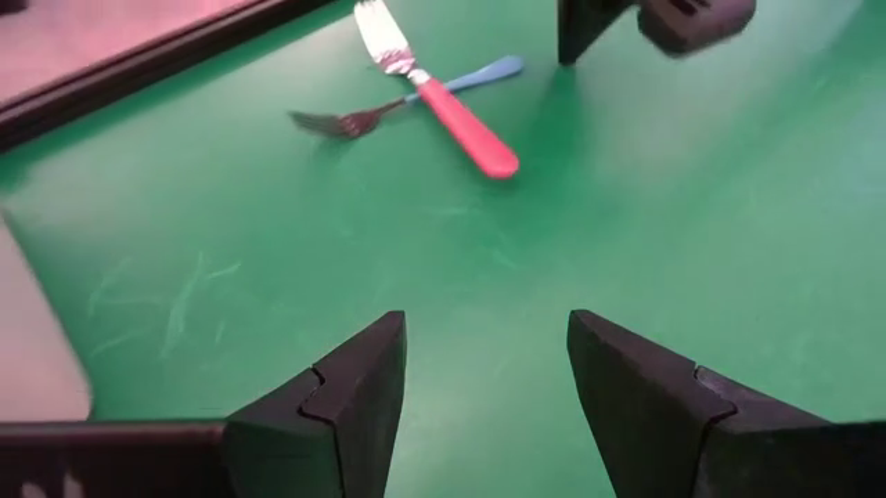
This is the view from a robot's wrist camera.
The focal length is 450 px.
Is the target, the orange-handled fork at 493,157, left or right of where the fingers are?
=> right
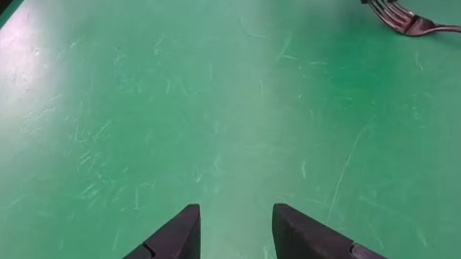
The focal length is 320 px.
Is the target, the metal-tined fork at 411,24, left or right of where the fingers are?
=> right
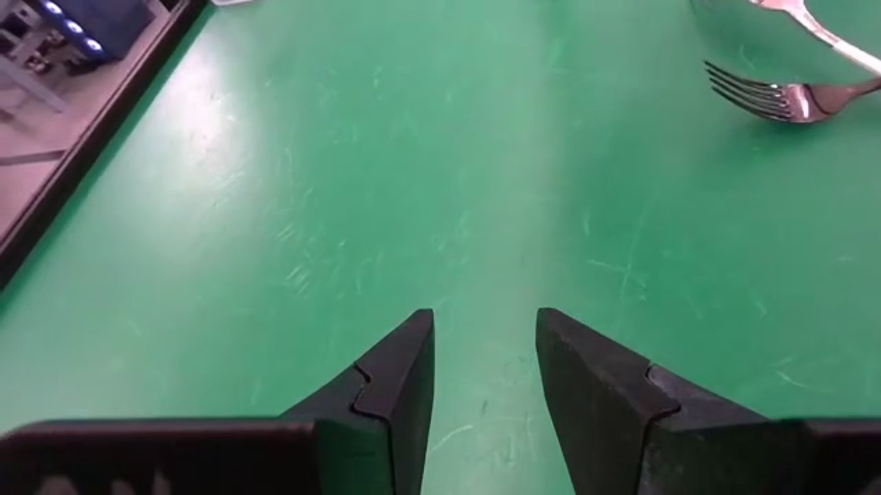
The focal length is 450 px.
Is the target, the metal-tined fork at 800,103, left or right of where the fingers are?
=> right
